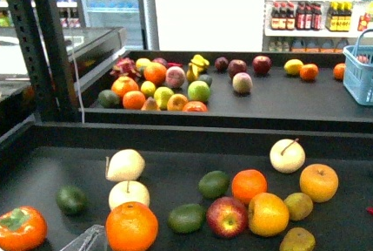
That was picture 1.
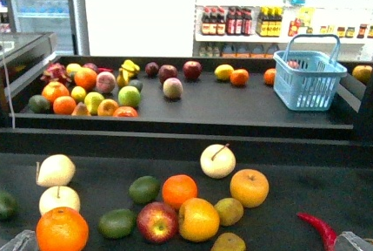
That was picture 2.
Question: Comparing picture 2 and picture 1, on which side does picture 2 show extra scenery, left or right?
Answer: right

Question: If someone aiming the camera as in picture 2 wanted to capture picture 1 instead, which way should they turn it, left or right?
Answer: left

